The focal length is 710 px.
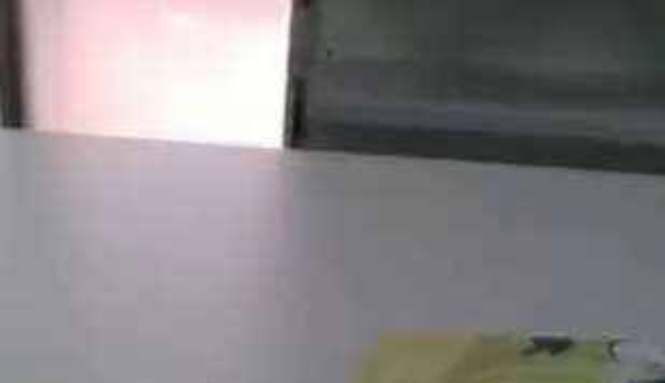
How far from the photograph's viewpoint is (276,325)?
1.111 ft

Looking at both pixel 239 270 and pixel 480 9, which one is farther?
pixel 480 9

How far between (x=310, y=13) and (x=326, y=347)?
777 millimetres

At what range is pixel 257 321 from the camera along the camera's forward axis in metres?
0.34

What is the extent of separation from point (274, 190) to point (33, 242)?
18.3 cm

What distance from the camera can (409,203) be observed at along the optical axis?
0.53m

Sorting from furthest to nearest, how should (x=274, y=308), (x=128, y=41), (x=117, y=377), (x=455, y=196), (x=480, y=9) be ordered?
(x=128, y=41) > (x=480, y=9) > (x=455, y=196) > (x=274, y=308) > (x=117, y=377)

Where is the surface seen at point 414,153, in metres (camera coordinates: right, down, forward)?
(0.175, -0.080, 1.563)

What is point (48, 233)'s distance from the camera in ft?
1.36

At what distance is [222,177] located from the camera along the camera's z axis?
54.5cm

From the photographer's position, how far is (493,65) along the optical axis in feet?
5.12

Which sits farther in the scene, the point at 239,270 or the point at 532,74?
the point at 532,74

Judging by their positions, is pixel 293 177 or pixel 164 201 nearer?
pixel 164 201

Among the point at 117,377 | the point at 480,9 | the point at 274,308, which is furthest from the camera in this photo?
the point at 480,9

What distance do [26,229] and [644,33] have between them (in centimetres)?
145.8

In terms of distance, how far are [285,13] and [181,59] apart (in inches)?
10.84

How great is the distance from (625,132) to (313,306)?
0.99 meters

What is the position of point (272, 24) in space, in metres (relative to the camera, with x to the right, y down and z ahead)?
(-0.145, -0.392, 1.700)

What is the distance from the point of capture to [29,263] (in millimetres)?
376

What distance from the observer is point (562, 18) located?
1.53 metres

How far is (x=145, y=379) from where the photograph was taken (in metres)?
0.29

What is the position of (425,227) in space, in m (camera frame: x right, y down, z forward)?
(0.062, 0.025, 0.485)

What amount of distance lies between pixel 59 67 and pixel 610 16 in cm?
127.9
